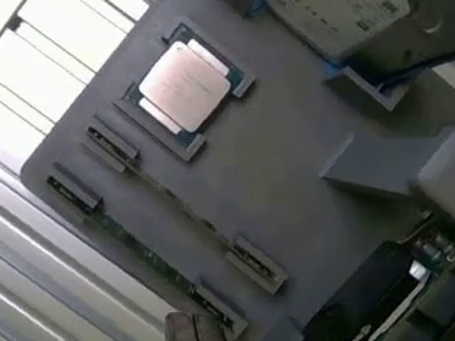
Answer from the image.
The estimated width of the processor chip seen at x=185, y=85 is 0.043 m.
Relative to the camera, the processor chip seen at x=185, y=85 sits at a depth of 0.327 m.
